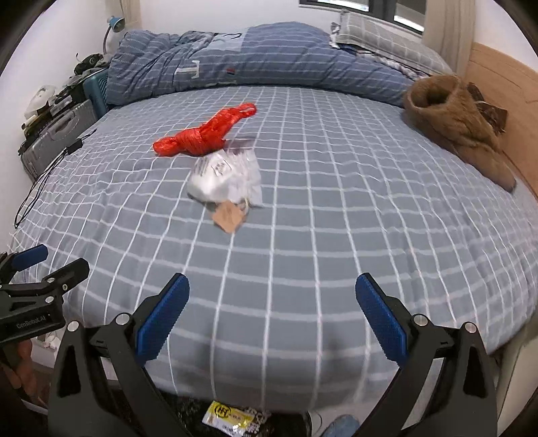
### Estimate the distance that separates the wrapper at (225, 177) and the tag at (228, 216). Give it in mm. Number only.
61

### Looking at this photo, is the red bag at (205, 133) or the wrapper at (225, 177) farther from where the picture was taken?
red bag

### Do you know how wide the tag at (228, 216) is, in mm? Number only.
42

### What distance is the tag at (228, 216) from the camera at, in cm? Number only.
26.1

